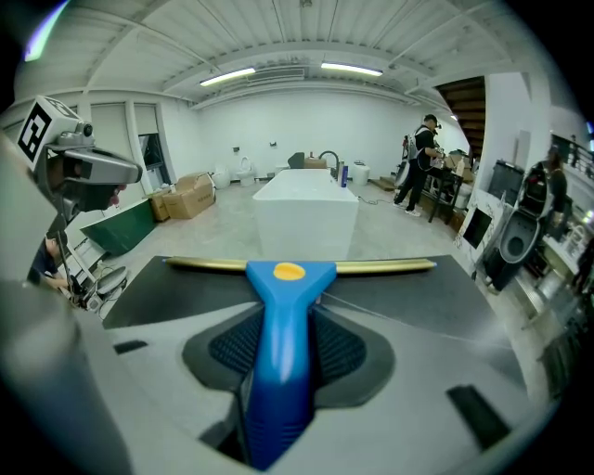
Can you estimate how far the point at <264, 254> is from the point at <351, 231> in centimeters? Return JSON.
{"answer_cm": 76}
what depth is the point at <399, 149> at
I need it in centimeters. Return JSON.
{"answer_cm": 301}
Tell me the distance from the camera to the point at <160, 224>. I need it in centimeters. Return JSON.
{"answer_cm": 205}
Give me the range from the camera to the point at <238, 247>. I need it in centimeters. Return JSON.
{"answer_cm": 148}
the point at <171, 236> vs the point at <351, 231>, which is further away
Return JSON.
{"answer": "point at <171, 236>"}
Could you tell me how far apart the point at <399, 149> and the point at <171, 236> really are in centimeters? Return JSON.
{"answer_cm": 564}
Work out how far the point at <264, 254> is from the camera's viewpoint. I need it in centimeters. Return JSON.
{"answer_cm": 124}
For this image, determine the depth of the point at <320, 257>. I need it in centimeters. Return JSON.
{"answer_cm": 114}
